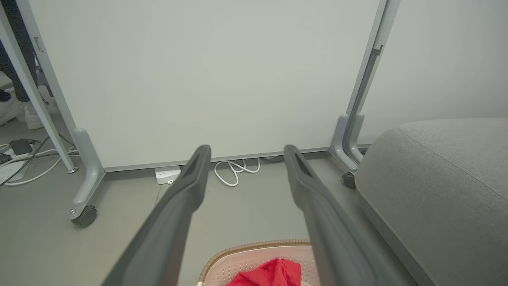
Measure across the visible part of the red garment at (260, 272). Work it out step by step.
Physical span ≈ 13.1 cm
Edge pixels: (239, 272), (300, 272)
Span in pixels = 300 - 239 = 61 px
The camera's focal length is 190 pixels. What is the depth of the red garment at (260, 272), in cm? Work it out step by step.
Distance from the camera = focal length · physical span / span in pixels = 190 · 13.1 / 61 = 40.8 cm
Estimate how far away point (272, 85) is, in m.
0.667
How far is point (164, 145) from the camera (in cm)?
69.7
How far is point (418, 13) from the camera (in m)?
0.631
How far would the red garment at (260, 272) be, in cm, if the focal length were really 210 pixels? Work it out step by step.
Distance from the camera = focal length · physical span / span in pixels = 210 · 13.1 / 61 = 45.1 cm
